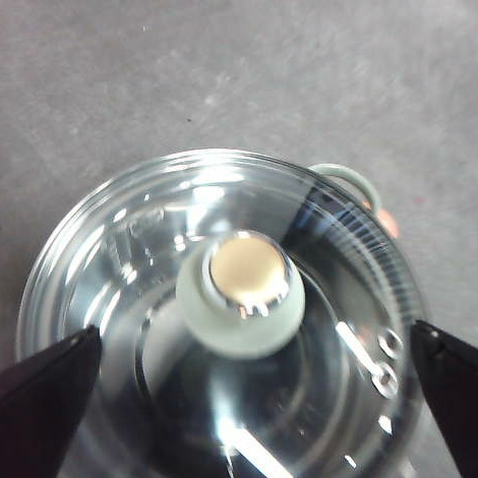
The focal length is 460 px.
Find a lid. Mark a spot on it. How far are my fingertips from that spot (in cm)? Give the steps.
Where the fingertips would meet: pixel (256, 337), depth ~ 13.3 cm
Lid: pixel (252, 300), depth ~ 22.8 cm
Ahead = object depth - fingertip depth = 22.8 - 13.3 = 9.5 cm
Right of the fingertips ~ -0.2 cm
Down from the fingertips ~ 0.1 cm
Distance = sqrt(ahead**2 + right**2 + down**2) = sqrt(9.5**2 + (-0.2)**2 + 0.1**2) = 9.5 cm
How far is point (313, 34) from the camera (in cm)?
63.6
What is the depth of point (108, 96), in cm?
52.8
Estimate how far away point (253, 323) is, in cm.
23.9
